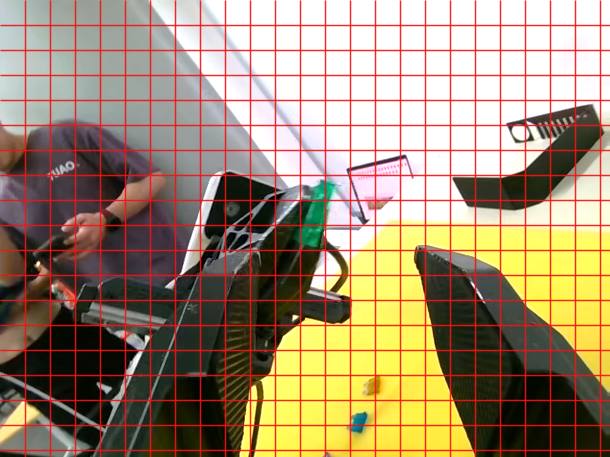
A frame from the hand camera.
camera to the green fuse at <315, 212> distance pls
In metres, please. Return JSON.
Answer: {"answer_m": 0.117}
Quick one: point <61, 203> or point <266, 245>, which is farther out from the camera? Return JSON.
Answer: {"answer": "point <61, 203>"}
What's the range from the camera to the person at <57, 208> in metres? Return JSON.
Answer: {"answer_m": 1.071}
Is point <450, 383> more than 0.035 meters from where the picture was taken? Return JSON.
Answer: {"answer": true}
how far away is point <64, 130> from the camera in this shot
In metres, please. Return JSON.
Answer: {"answer_m": 1.088}
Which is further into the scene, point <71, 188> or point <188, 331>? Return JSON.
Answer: {"answer": "point <71, 188>"}
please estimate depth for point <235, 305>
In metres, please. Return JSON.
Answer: {"answer_m": 0.074}
